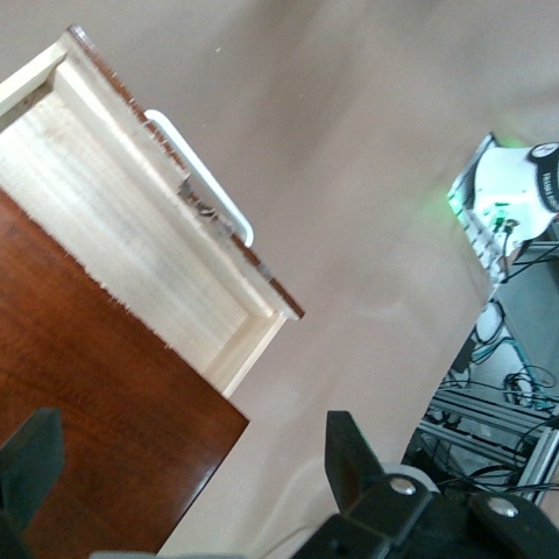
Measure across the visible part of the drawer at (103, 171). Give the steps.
Real size ≈ 33.4 cm
Opposite edges: (9, 77), (271, 339)
Apparent size = √((271 - 9)² + (339 - 77)²) = 371 px
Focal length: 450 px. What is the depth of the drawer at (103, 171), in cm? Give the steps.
Distance = focal length · real size / apparent size = 450 · 33.4 / 371 = 40.5 cm
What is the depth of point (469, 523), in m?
0.094
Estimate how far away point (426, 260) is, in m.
0.841
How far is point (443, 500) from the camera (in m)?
0.101
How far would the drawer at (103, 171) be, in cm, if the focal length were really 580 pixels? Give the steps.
Distance = focal length · real size / apparent size = 580 · 33.4 / 371 = 52.2 cm
